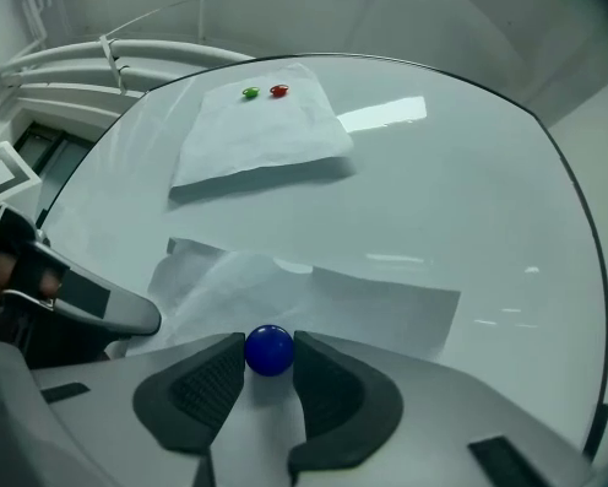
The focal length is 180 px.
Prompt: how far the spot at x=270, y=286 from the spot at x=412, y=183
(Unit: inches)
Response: It comes to 6.0 in.

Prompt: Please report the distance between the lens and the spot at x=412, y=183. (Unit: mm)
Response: The spot at x=412, y=183 sits about 158 mm away.

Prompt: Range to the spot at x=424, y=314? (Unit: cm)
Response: I'd estimate 11.0 cm.

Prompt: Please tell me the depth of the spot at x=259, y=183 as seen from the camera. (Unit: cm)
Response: The spot at x=259, y=183 sits about 16.8 cm away.

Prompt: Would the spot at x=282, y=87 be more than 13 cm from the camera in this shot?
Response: yes

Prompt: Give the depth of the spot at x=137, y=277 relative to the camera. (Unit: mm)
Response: About 131 mm.

